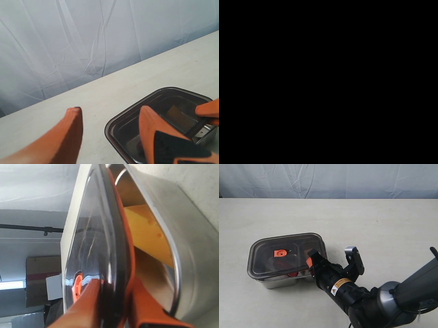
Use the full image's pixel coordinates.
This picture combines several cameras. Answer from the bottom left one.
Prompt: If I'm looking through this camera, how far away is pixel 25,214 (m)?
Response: 0.843 metres

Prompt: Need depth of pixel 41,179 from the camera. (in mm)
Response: 685 millimetres

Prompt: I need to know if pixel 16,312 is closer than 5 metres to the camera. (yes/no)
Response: Yes

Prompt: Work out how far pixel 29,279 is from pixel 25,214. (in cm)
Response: 99.9 centimetres

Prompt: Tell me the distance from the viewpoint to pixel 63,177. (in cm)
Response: 69.5 centimetres

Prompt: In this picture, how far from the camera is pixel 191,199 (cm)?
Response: 15.4 centimetres

